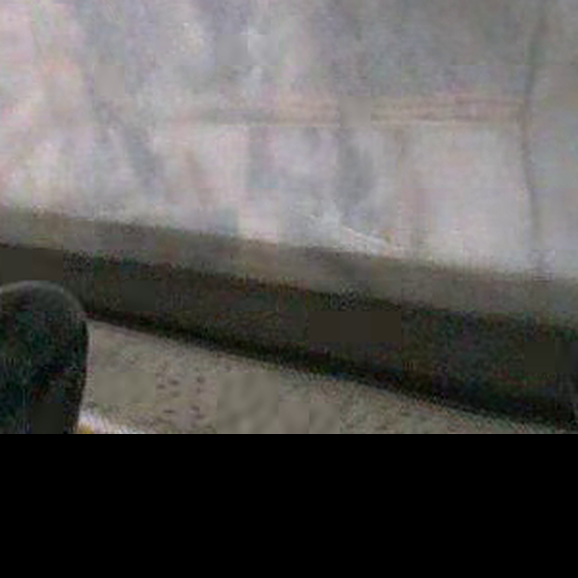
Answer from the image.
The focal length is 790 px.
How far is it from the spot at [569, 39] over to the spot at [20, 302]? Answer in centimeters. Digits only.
59.3
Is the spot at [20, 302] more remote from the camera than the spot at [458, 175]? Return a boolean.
False
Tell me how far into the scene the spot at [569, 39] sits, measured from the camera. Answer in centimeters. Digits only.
60.9
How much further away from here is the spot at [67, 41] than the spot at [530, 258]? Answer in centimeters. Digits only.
20.7
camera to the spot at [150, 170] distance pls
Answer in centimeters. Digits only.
81.8
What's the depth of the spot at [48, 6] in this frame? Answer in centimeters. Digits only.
85.3
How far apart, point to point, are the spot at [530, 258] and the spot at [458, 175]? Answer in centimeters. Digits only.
9.2
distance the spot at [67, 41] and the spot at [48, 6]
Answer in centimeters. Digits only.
4.5
